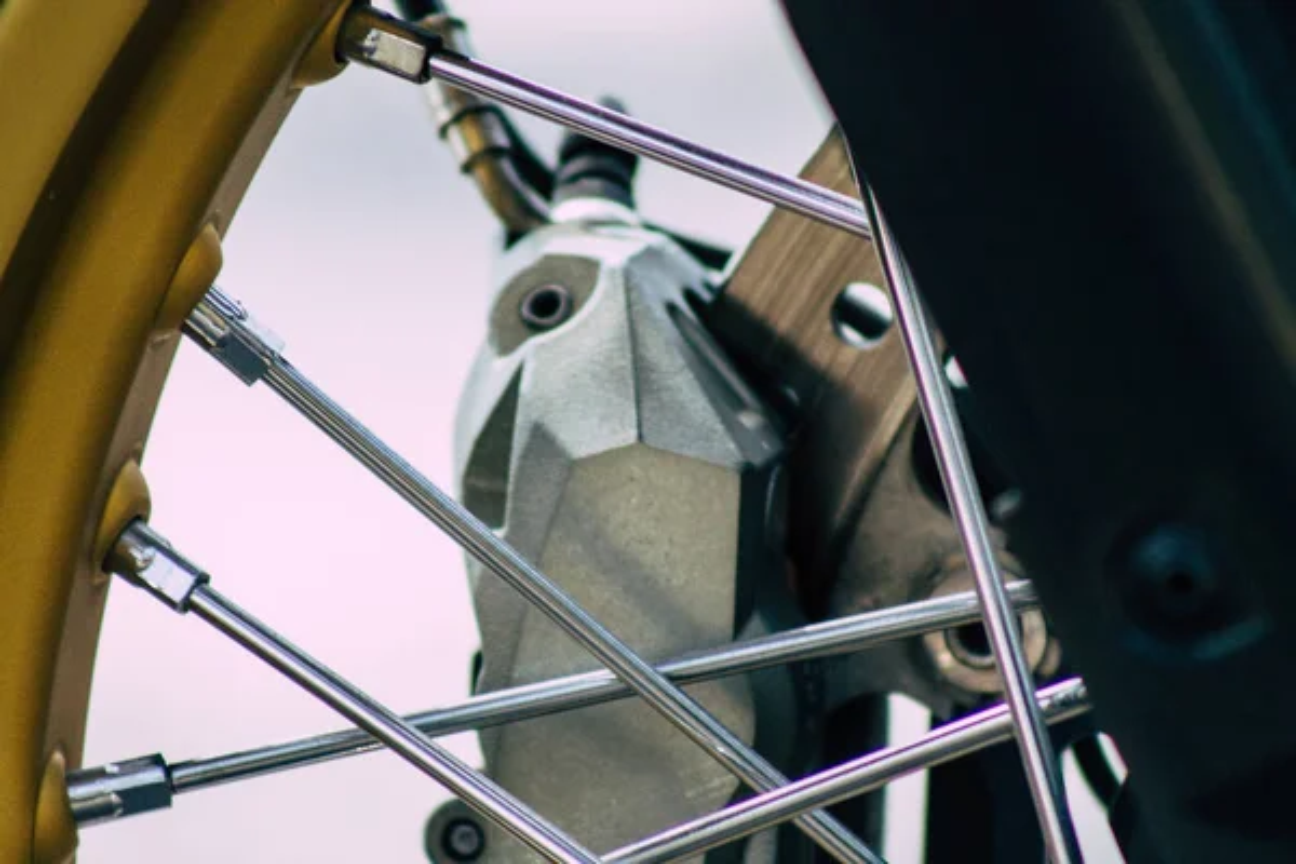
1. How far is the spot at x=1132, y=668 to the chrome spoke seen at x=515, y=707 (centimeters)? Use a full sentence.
The chrome spoke seen at x=515, y=707 lies at a distance from the spot at x=1132, y=668 of about 14.5 centimeters.
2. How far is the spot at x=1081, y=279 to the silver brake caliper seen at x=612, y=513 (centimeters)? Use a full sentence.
The silver brake caliper seen at x=612, y=513 lies at a distance from the spot at x=1081, y=279 of about 20.6 centimeters.
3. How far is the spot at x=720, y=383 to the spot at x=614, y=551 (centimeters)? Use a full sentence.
The spot at x=614, y=551 lies at a distance from the spot at x=720, y=383 of about 4.0 centimeters.
